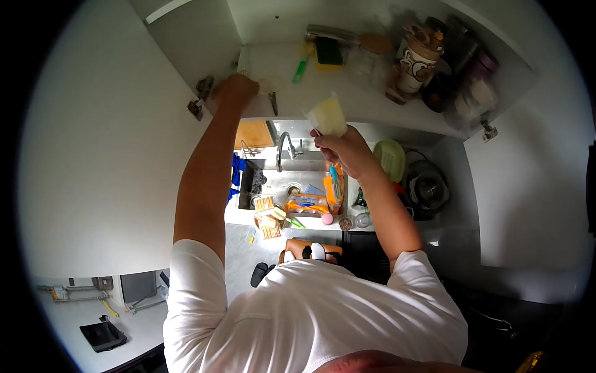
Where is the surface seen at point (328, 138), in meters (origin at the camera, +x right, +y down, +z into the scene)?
(0.033, -0.092, 0.347)

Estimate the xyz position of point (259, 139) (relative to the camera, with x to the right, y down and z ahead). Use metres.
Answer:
(-0.332, -0.315, 1.194)

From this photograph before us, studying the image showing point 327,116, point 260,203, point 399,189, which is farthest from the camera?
point 260,203

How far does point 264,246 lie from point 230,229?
1.372ft

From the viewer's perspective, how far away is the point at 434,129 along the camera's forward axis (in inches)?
18.15

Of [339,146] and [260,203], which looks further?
[260,203]

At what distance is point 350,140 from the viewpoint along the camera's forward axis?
0.35m

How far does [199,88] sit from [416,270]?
597 millimetres

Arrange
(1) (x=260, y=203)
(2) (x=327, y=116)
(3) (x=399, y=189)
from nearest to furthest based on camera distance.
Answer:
1. (2) (x=327, y=116)
2. (3) (x=399, y=189)
3. (1) (x=260, y=203)

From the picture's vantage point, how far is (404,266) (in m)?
0.34

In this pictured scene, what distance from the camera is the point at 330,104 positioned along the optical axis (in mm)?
322

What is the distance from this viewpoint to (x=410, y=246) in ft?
1.24

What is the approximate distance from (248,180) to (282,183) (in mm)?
265

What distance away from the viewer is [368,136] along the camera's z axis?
1.14 meters

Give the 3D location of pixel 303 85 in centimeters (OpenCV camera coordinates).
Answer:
(-1.8, -26.7, 44.8)

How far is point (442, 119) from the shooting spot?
0.43 metres

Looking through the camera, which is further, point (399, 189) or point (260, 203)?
point (260, 203)

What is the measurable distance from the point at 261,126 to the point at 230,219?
24.12 inches

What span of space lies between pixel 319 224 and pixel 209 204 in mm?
983

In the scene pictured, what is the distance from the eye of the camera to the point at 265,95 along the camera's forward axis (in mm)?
444

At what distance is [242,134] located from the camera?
106.4cm

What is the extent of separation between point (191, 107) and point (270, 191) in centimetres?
115.4
